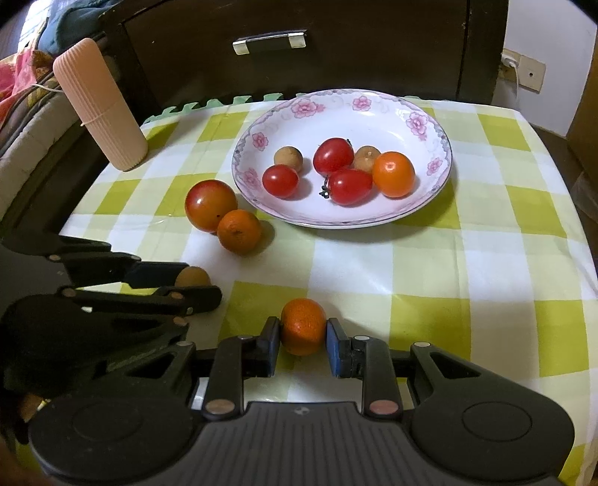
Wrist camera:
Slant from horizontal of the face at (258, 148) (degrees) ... 46
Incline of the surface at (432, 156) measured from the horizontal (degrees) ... 50
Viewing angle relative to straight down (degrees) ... 33
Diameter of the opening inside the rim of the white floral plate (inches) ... 6.9
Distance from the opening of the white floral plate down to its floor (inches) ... 1.1
